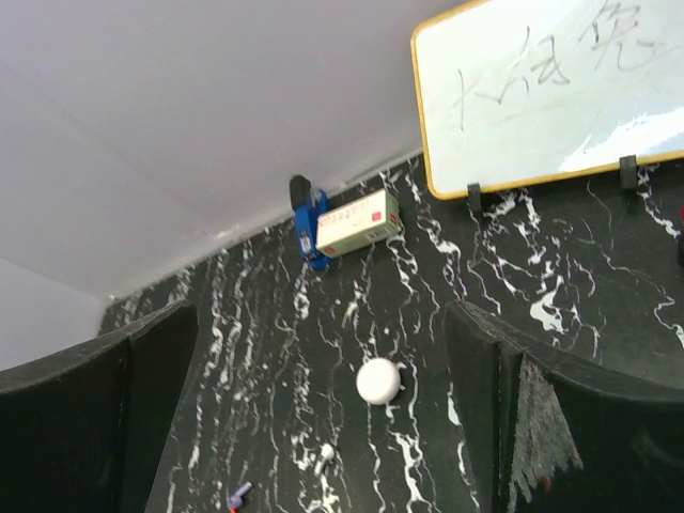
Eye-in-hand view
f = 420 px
Question: Tell me the distance from the viewpoint to pixel (x=304, y=289). [m]
Answer: 0.605 m

Question: How far is pixel (x=488, y=127) from where the picture was taken in m?
Answer: 0.465 m

Question: How far is pixel (x=306, y=457) from me, looking through this camera in m?
Answer: 0.471 m

Question: Give me the range from the camera to pixel (x=579, y=301). [m]
Answer: 0.387 m

Question: Tell me the distance between the camera and pixel (x=665, y=236). [m]
Answer: 0.372 m

Question: What distance separates pixel (x=579, y=301) from pixel (x=304, y=289) in m?
Answer: 0.351 m

